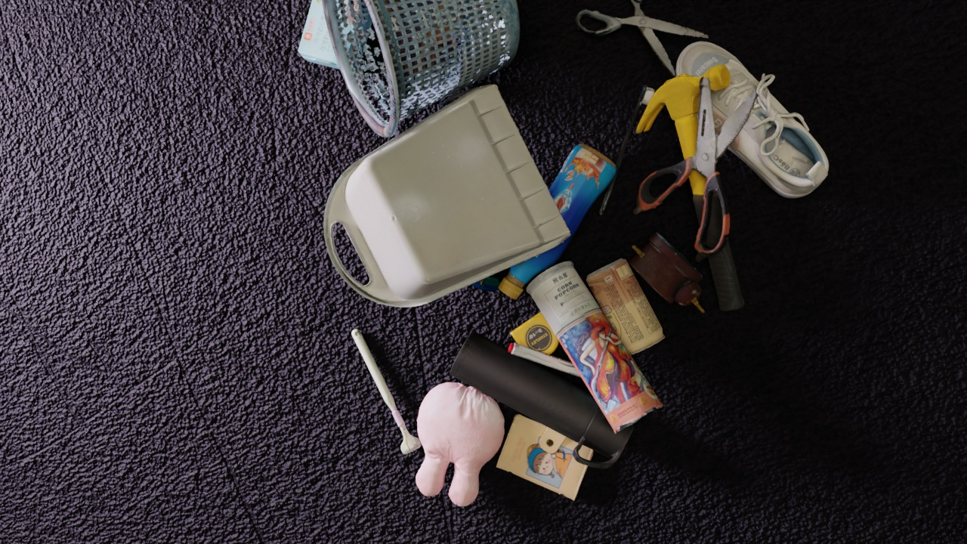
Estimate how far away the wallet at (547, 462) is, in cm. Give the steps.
Opposite edges: (505, 439), (584, 474)
Actual span across the view ≈ 11.7 cm
Span in pixels = √((584 − 505)² + (474 − 439)²) = 86 px
Focal length ≈ 690 px
Distance = focal length × actual span ÷ span in pixels = 690 × 11.7 ÷ 86 = 93.9 cm
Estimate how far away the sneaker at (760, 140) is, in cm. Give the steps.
Opposite edges: (701, 41), (808, 194)
Actual span across the view ≈ 23.1 cm
Span in pixels = √((808 − 701)² + (194 − 41)²) = 187 px
Distance = focal length × actual span ÷ span in pixels = 690 × 23.1 ÷ 187 = 85.2 cm
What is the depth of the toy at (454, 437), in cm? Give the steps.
Opposite edges: (460, 382), (460, 506)
Actual span across the view ≈ 16.8 cm
Span in pixels = 506 − 382 = 124 px
Distance = focal length × actual span ÷ span in pixels = 690 × 16.8 ÷ 124 = 93.5 cm
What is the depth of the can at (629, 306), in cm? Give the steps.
Opposite edges: (604, 266), (648, 348)
Actual span across the view ≈ 12.1 cm
Span in pixels = √((648 − 604)² + (348 − 266)²) = 93 px
Distance = focal length × actual span ÷ span in pixels = 690 × 12.1 ÷ 93 = 89.8 cm
